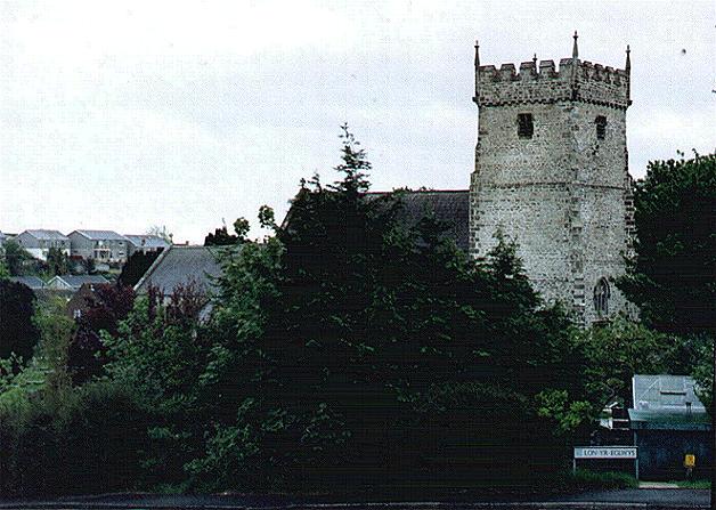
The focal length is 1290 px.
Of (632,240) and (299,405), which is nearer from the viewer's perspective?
(299,405)

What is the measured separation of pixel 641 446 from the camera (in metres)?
30.5

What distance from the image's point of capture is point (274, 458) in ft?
97.1

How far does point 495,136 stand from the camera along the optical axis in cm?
4725

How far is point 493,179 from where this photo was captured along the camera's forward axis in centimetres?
4738

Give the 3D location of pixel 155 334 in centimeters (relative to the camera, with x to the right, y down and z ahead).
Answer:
(-572, 226, 3634)

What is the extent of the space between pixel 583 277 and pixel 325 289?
61.3 feet

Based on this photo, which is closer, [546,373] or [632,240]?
[546,373]

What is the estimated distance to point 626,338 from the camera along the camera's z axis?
41656 millimetres

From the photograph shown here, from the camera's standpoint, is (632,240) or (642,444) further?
(632,240)

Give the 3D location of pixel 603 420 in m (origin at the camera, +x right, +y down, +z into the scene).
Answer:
(6.97, 4.69, 36.44)

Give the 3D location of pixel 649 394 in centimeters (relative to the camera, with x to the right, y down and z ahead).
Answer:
(778, 372, 3434)

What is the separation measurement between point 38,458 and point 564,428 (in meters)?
12.8

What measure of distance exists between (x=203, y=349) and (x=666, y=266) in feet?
59.5

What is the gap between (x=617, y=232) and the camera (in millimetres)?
48375

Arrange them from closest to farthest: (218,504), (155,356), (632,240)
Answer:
(218,504), (155,356), (632,240)

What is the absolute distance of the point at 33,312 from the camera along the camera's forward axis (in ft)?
221

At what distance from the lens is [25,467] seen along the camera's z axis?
31781 mm

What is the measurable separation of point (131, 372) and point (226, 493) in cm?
577

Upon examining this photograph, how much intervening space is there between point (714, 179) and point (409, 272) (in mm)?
16790

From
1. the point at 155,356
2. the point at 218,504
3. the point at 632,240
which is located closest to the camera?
the point at 218,504

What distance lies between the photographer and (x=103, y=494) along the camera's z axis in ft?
101

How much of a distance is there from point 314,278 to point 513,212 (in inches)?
717
